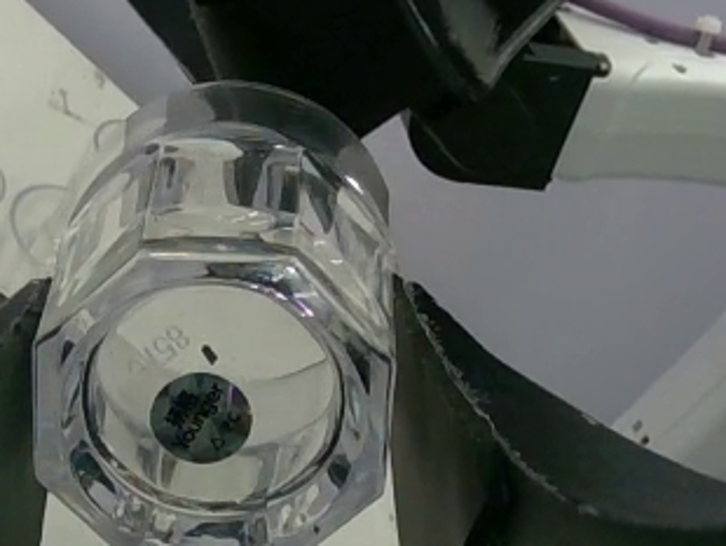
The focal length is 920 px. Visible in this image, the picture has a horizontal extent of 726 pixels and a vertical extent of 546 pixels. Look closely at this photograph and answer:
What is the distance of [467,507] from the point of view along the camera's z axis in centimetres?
9.0

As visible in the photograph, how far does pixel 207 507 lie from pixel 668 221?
76.7 cm

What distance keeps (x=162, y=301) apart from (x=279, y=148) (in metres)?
0.04

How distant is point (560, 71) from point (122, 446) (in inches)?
10.07

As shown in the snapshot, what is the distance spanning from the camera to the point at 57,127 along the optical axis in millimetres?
729

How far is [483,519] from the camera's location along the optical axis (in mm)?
84

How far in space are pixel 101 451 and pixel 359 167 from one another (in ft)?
0.22

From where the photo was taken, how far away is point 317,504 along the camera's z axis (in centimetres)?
12.7

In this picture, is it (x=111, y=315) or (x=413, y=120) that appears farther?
(x=413, y=120)

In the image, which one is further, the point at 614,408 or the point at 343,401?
the point at 614,408

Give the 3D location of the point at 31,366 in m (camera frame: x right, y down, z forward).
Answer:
(-0.045, 0.013, 0.120)

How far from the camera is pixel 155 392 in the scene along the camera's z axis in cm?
12.2

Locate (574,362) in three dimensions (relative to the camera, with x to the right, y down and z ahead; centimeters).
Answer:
(20.0, 8.3, 90.6)

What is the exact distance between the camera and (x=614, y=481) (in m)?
0.07

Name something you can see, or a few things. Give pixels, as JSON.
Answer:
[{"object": "glass", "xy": [214, 383]}]

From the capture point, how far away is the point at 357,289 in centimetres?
12.4

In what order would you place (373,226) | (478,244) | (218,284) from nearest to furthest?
(218,284) < (373,226) < (478,244)

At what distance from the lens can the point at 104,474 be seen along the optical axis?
12.3cm
